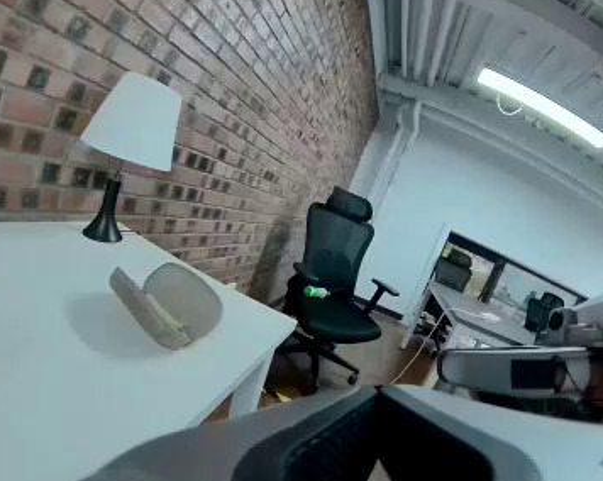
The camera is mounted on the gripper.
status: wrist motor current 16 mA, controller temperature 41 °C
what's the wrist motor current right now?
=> the wrist motor current is 16 mA.
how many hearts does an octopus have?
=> an octopus has three hearts.
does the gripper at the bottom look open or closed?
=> it's hard to tell from this view, since only part of the gripper shows at the bottom edge.
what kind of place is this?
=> an office with a brick wall
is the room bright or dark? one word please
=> bright
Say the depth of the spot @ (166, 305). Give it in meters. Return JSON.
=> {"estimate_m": 0.40}
